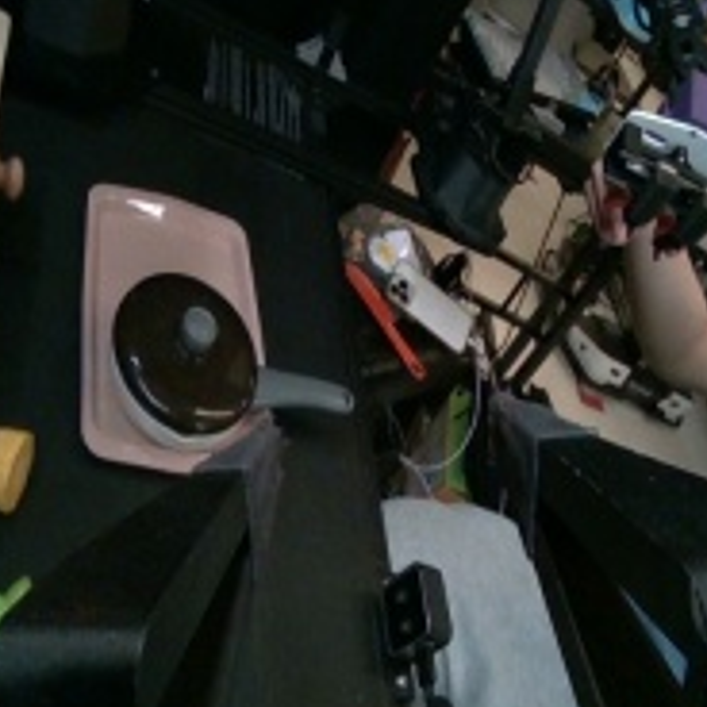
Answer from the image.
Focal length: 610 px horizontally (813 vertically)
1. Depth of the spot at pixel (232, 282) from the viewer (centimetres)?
Its depth is about 47.3 centimetres.
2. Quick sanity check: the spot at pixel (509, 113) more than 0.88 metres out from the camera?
no
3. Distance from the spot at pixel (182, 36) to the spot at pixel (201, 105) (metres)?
roughly 0.075 metres
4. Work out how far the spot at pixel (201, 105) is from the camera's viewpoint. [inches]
About 21.4 inches.
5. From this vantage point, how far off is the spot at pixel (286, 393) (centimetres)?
Its depth is about 42.5 centimetres.
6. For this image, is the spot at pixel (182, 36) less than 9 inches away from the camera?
no
